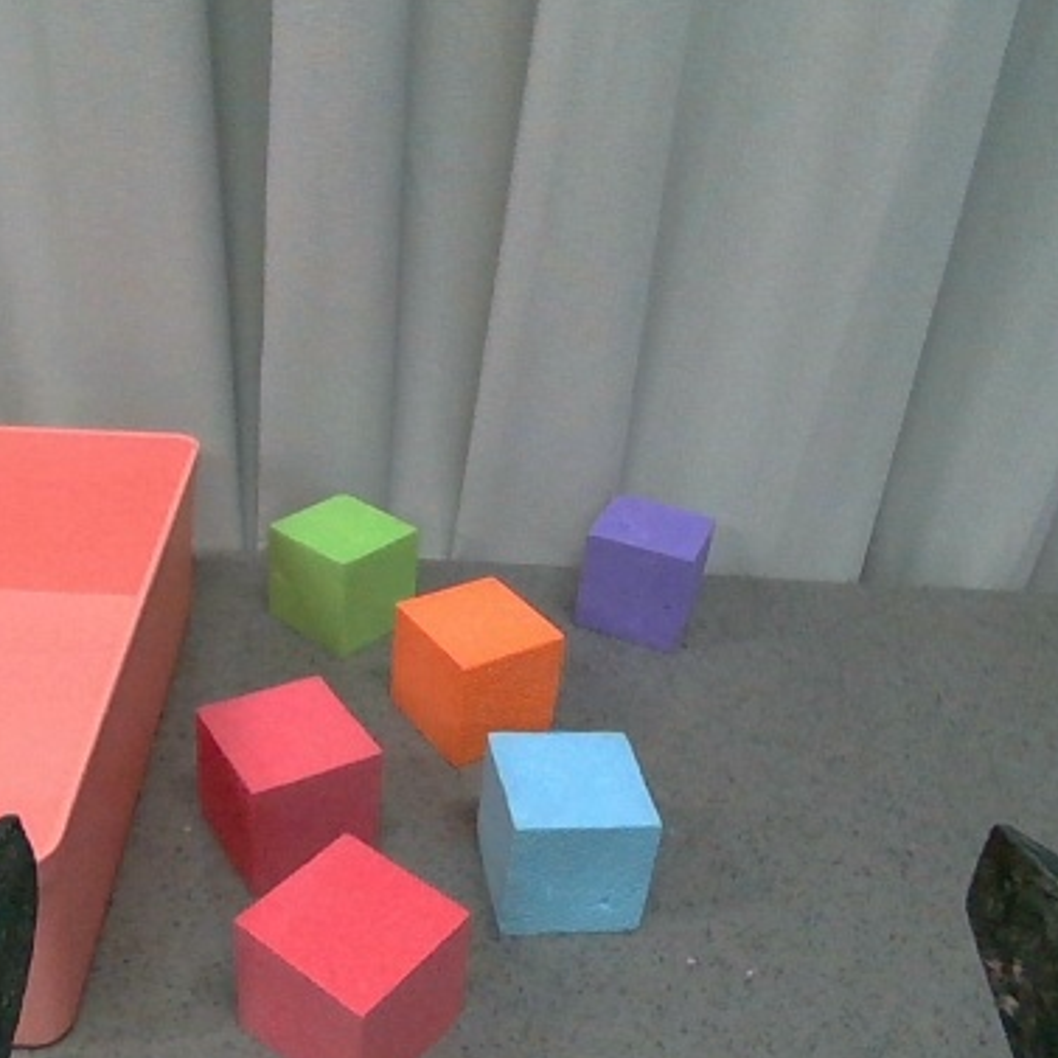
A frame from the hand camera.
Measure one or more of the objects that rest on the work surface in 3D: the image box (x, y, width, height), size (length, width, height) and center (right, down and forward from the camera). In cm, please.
1. light blue cube: [477, 732, 185, 203], [6.4, 5.3, 6.2], [1.2, 12.9, 45.9] cm

